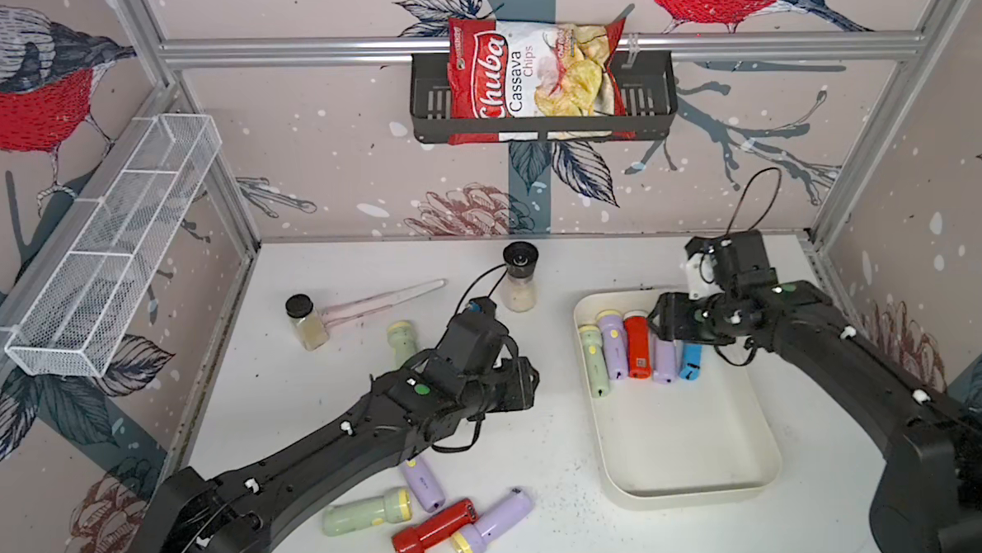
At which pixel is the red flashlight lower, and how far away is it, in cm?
(411, 544), 81.3 cm
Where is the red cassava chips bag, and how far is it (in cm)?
(496, 68), 88.6 cm
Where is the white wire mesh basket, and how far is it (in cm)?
(76, 319), 71.8 cm
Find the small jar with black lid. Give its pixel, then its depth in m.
(314, 334), 1.046 m
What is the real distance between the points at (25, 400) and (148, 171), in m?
0.357
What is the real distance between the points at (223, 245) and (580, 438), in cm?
79.7
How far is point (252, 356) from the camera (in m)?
1.055
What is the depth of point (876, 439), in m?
0.516
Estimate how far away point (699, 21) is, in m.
0.946
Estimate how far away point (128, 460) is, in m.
0.891
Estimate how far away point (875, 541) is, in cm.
51.6
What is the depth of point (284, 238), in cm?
126.8
